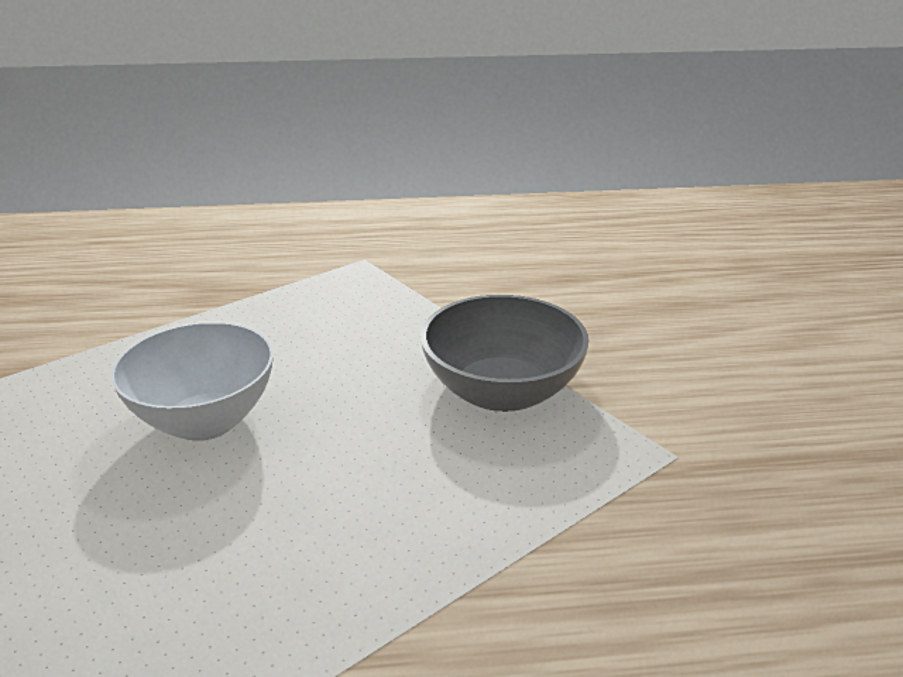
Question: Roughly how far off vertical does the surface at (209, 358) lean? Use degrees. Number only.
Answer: 32

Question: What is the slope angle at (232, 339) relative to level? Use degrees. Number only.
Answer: 72

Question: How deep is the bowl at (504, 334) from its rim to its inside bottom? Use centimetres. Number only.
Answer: 4.1

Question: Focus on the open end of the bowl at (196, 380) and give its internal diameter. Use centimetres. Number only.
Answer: 9.9

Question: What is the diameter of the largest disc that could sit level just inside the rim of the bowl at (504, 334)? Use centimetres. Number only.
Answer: 11.2

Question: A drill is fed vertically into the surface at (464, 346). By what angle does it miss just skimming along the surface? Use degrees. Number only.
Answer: 40

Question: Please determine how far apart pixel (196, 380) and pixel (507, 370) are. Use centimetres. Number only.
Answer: 22.8

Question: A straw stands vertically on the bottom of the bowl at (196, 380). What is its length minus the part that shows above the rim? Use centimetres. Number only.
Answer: 4.4

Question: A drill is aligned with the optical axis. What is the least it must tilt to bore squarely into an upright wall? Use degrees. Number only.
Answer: 32

